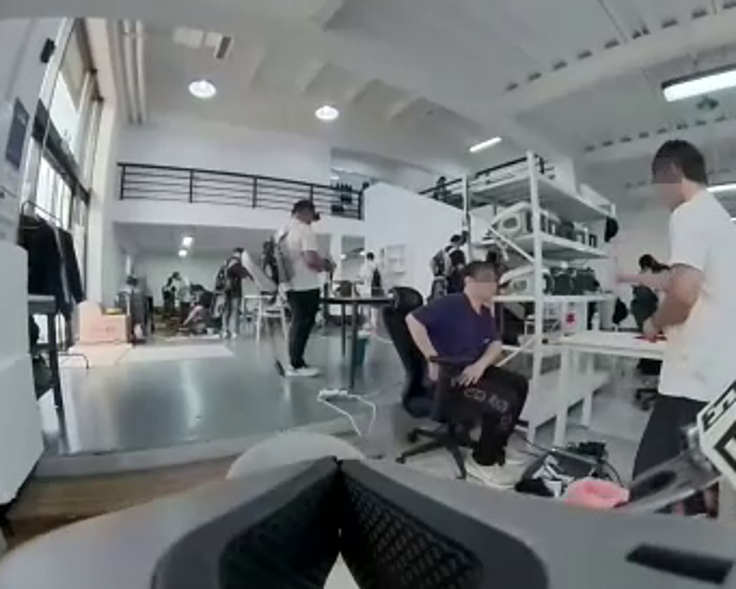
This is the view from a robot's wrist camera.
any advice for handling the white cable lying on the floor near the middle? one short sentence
Grip it gently and don't yank it, since it may be plugged in.
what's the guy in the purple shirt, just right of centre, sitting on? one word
Chair
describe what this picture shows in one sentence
A bright, high-ceilinged workshop with several people standing and sitting around tables and white shelving, seen past a dark gripper in the foreground.
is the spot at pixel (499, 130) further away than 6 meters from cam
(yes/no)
no
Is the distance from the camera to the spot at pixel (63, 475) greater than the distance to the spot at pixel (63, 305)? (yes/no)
no
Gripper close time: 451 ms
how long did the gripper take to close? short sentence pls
The gripper took 451 ms to close.
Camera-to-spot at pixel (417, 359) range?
1.90 meters
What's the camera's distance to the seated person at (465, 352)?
1.83 meters
